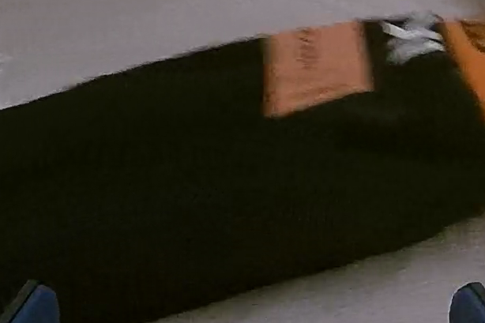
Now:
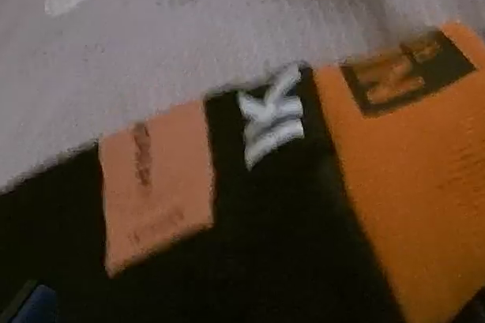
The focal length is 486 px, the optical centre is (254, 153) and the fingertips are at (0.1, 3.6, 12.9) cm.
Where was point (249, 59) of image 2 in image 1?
[384, 8]
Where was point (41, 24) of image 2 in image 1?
out of view
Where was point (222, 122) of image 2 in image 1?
[373, 37]
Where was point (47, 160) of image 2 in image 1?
[207, 45]
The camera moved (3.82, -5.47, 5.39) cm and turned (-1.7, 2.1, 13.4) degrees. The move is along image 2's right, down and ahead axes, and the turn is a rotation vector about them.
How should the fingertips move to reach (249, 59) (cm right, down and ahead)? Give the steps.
Same point in image 1: (384, 8)
Lens distortion: too large to triangulate
Estimated depth ≈ 15.8 cm
Right of the camera = (x - centre x) * depth / focal length = (249 - 254) * 15.8 / 486 = -0.2 cm
Down from the camera = (y - centre y) * depth / focal length = (59 - 153) * 15.8 / 486 = -3.1 cm
Offset = (right, down, depth) - fingertips = (-0.2, -3.1, 15.8) - (0.1, 3.6, 12.9) = (-0.3, -6.7, 2.9) cm
Would closing now pinch that exact spot? no
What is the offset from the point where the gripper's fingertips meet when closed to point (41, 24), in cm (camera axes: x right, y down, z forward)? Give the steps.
Same point in image 1: out of view, so can't triangulate
Estimated depth ≈ 22.4 cm
Right of the camera ≈ -10.8 cm
Down from the camera ≈ -6.6 cm
Offset = (right, down, depth) - fingertips = (-10.8, -6.6, 22.4) - (0.1, 3.6, 12.9) = (-10.9, -10.2, 9.5) cm
Would closing now pinch that exact spot? no
